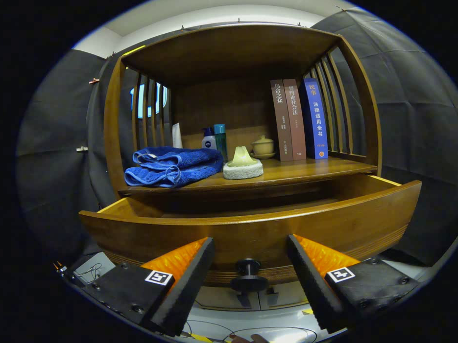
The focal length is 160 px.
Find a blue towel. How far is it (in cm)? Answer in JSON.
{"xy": [173, 167], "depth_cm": 25.4}
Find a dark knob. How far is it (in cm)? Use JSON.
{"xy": [249, 280], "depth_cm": 9.9}
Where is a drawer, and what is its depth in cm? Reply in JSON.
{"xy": [349, 211], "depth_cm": 13.0}
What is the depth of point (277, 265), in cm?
13.7
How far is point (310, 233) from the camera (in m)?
0.133
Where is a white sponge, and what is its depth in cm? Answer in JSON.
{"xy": [244, 172], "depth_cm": 26.8}
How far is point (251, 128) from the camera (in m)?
0.556
